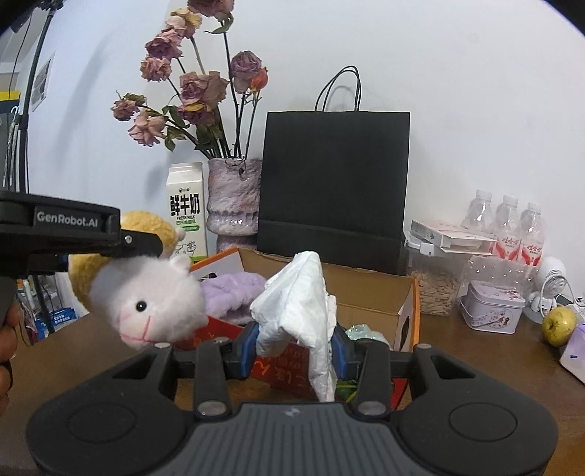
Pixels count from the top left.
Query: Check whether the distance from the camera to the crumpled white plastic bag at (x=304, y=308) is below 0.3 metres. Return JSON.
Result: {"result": true}
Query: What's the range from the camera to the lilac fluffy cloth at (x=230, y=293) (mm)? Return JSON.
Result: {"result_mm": 288}
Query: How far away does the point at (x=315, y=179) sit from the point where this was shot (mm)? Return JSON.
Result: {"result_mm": 431}
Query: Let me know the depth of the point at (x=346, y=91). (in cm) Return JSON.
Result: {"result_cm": 45.9}
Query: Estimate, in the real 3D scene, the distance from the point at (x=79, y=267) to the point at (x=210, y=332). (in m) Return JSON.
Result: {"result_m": 0.161}
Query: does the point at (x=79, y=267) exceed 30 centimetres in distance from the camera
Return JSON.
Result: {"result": false}
